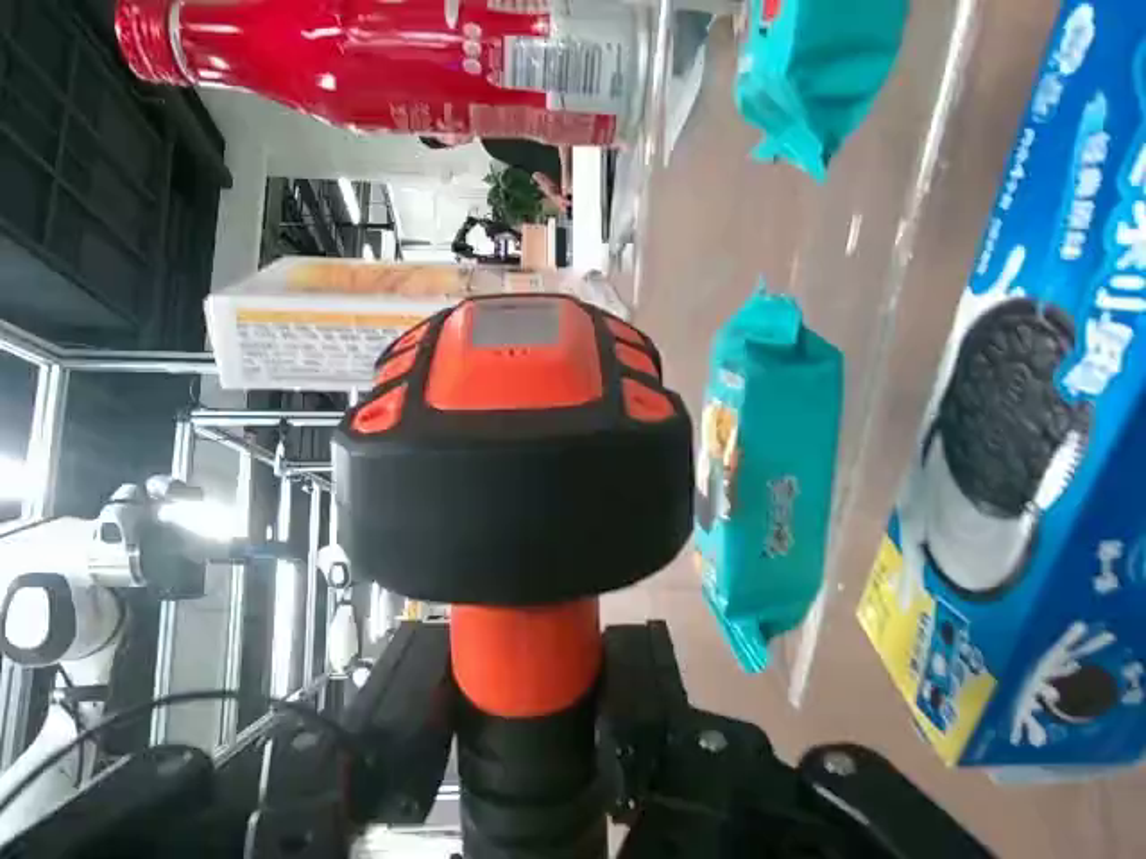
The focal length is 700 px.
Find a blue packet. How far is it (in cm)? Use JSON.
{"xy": [774, 398], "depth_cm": 20.9}
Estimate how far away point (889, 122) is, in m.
0.352
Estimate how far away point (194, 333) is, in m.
5.275
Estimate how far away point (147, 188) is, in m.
4.564
